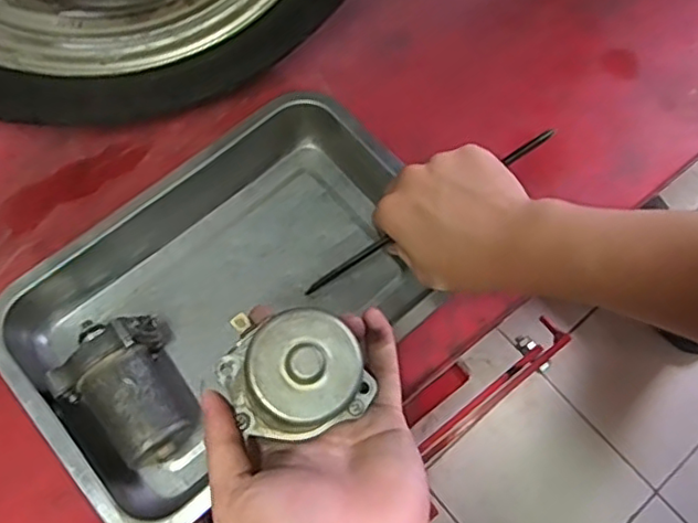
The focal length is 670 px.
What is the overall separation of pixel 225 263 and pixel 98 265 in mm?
95

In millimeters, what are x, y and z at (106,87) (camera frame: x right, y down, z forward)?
(-183, -131, 517)

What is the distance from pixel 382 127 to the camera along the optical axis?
0.588m

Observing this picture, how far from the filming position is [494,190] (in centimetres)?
42.2

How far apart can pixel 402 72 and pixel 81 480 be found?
0.415 m

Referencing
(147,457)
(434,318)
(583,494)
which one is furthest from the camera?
(583,494)

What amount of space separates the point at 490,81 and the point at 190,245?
297mm

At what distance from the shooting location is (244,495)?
29.7 cm

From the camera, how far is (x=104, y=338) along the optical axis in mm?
448

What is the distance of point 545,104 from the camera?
58.0cm

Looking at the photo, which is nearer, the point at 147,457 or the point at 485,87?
the point at 147,457

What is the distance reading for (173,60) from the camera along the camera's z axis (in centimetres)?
51.7

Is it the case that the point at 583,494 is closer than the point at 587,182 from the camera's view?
No

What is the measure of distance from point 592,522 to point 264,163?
562 millimetres

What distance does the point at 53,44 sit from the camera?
19.14 inches

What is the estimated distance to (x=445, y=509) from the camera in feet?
2.497

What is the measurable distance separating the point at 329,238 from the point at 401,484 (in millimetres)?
260

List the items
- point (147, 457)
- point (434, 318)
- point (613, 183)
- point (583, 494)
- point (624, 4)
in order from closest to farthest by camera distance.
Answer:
point (147, 457) < point (434, 318) < point (613, 183) < point (624, 4) < point (583, 494)

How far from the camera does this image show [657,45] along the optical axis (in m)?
0.607

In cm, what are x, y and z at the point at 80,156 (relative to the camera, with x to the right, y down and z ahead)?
(-22.5, -8.8, 57.4)

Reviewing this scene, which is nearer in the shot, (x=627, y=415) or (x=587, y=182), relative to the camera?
(x=587, y=182)

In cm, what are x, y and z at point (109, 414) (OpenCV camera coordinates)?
(-15.6, 10.0, 44.4)

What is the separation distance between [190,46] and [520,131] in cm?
27.6
